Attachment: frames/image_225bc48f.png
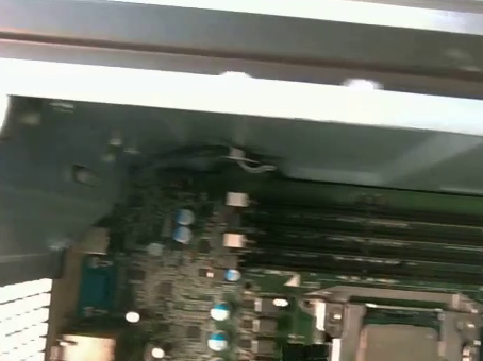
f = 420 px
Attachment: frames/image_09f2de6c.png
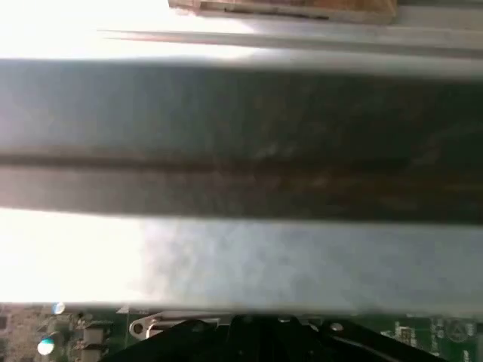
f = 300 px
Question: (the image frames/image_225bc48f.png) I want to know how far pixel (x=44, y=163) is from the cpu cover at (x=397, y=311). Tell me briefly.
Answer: Straight line: 0.177 m.

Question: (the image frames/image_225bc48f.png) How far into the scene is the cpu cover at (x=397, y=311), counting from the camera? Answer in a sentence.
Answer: It's about 0.210 m away.

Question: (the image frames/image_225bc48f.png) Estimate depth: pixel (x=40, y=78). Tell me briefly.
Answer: Approximately 0.080 m.

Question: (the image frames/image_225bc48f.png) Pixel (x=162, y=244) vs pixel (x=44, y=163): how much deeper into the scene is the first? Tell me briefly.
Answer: Looks like 0.100 m.

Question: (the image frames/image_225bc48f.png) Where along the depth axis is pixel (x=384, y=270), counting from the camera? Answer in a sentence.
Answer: The depth is 0.214 m.

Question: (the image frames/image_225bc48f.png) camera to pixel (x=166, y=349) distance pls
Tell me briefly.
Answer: Roughly 0.215 m from the viewpoint.

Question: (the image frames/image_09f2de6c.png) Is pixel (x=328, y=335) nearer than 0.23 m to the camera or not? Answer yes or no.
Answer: yes

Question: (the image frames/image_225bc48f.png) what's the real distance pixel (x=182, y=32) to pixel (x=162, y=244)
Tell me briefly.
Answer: Straight line: 0.160 m.

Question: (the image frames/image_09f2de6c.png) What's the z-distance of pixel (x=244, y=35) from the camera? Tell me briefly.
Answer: Roughly 0.210 m from the viewpoint.

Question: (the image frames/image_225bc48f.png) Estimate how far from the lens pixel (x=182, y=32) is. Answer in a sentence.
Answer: That's 0.078 m.

